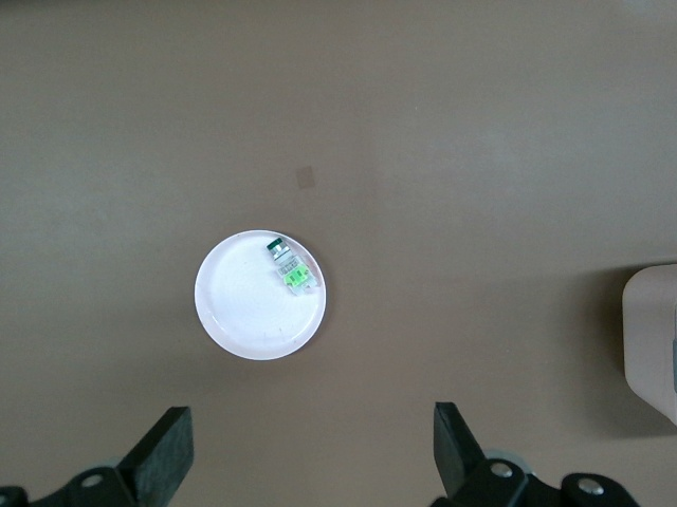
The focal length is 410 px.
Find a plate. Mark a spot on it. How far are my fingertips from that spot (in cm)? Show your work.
Where the fingertips would meet: at (316, 412), depth ~ 16.4 cm
Plate: at (250, 314), depth ~ 59.1 cm
Ahead = object depth - fingertip depth = 59.1 - 16.4 = 42.7 cm
Right of the fingertips ~ -12.2 cm
Down from the fingertips ~ 1.9 cm
Total distance = sqrt(ahead**2 + right**2 + down**2) = sqrt(42.7**2 + (-12.2)**2 + 1.9**2) = 44.4 cm
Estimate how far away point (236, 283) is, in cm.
58.7
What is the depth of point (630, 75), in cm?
55.7
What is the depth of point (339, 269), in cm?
58.5
